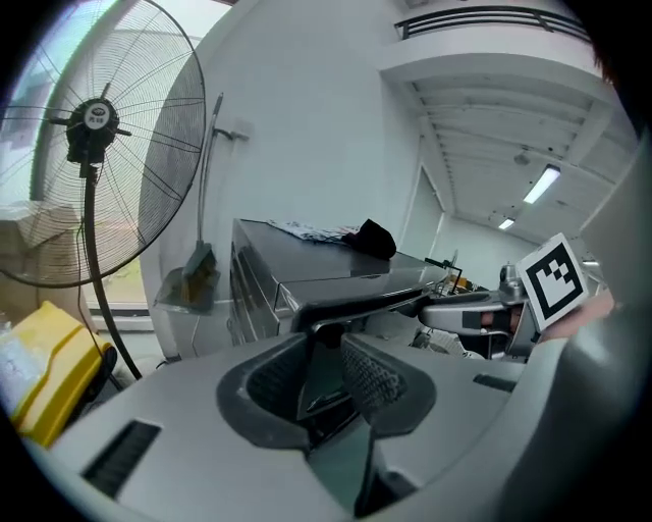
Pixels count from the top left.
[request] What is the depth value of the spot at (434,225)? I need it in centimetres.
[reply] around 429.5 centimetres
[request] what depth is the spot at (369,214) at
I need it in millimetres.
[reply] around 1441 millimetres
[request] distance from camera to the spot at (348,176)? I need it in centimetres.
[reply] around 110.3 centimetres
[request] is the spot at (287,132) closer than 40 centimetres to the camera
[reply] no
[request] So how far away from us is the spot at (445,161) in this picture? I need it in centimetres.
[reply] around 241.5 centimetres
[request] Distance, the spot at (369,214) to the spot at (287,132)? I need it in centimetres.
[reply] around 101.3 centimetres
